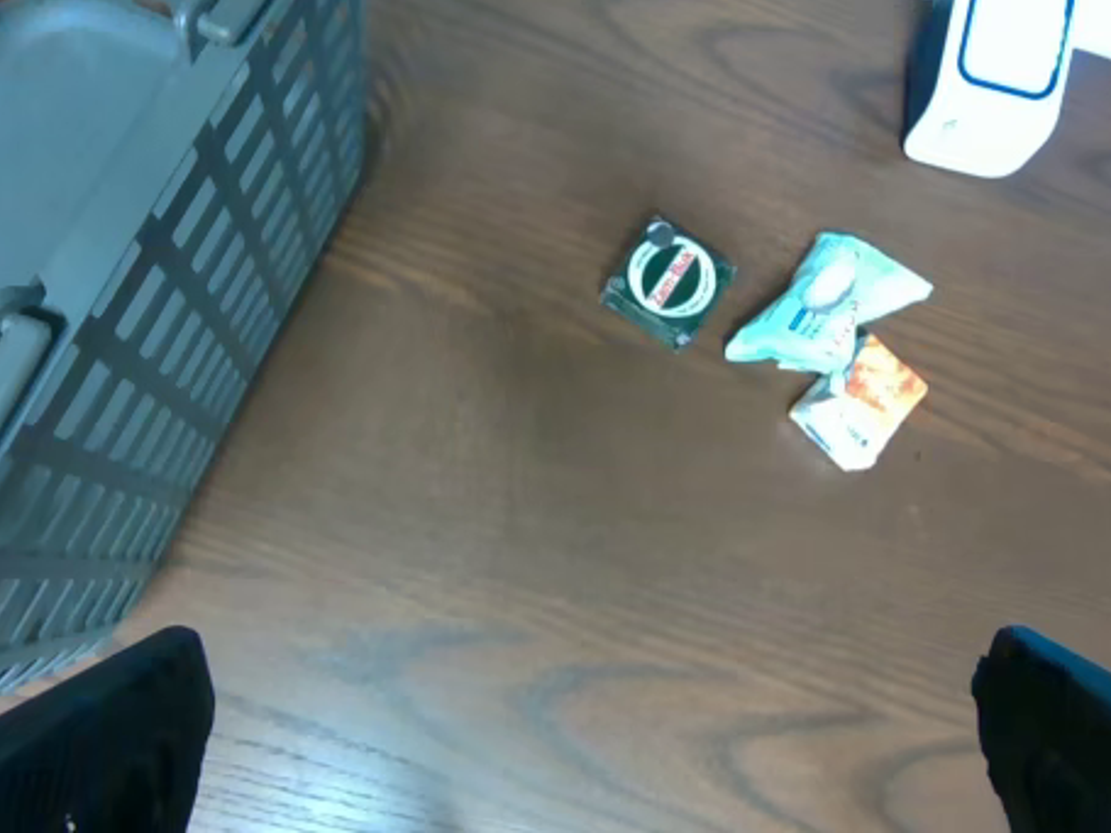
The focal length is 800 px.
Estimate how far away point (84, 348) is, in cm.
23.0
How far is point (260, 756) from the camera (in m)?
0.418
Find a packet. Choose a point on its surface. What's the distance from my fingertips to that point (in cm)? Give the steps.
Where the fingertips would meet: at (578, 675), depth ≈ 9.5 cm
Packet: at (855, 284), depth ≈ 49.4 cm
Forward = object depth − fingertip depth = 49.4 − 9.5 = 39.9 cm
Right of the fingertips ≈ 16.9 cm
Down from the fingertips ≈ -10.2 cm
Total distance = √(forward² + right² + down²) = √(39.9² + 16.9² + (-10.2)²) = 44.5 cm
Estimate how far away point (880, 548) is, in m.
0.496
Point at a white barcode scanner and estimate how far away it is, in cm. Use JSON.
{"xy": [990, 52], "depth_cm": 51.4}
